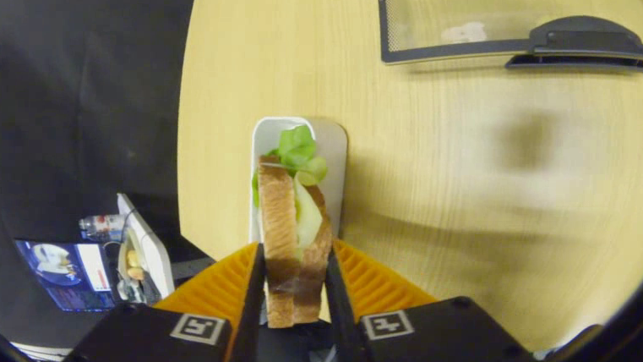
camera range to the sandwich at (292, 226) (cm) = 12
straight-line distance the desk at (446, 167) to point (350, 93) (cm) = 11
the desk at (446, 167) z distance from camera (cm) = 19
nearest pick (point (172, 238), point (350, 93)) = point (350, 93)
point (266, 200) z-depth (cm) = 13
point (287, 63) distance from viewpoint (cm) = 26
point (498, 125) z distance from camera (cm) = 16
